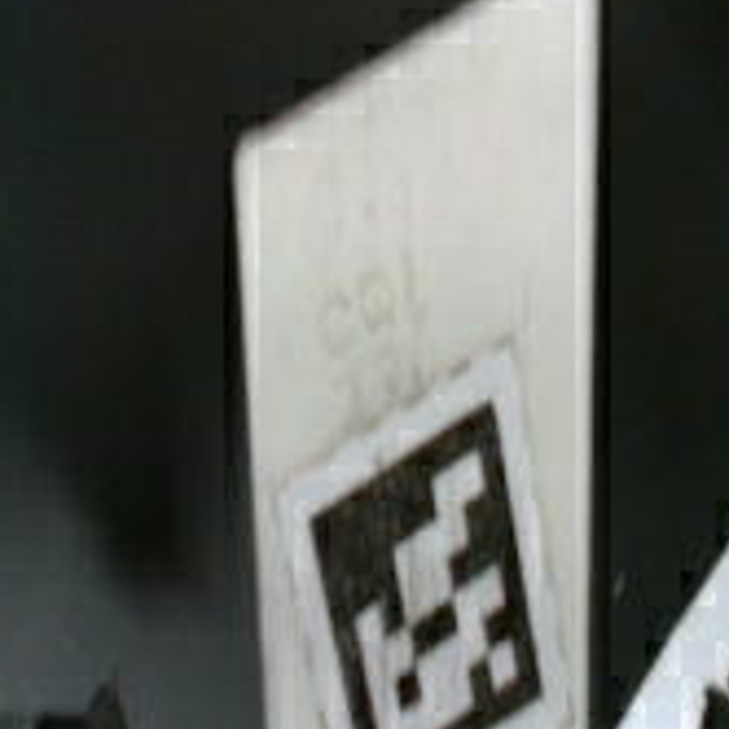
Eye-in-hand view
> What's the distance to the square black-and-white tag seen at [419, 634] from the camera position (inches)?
2.8 in
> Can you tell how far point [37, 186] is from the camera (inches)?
3.7 in
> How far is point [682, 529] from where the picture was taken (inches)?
4.5 in
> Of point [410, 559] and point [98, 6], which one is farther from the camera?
Point [98, 6]
